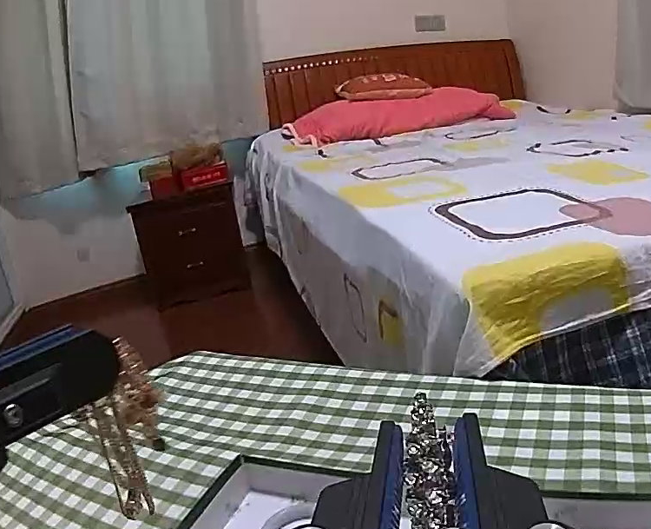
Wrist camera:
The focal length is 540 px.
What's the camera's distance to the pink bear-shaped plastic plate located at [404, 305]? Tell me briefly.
I can't tell, because I don't see any pink bear-shaped plastic plate.

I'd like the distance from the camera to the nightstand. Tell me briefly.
That's 221 cm.

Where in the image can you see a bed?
[579, 227]

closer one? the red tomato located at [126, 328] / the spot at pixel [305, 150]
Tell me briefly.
This image doesn't seem to have a red tomato in it.

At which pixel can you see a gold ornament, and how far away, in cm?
[121, 439], 14 cm

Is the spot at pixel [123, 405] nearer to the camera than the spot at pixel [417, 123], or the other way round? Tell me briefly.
Should be the spot at pixel [123, 405].

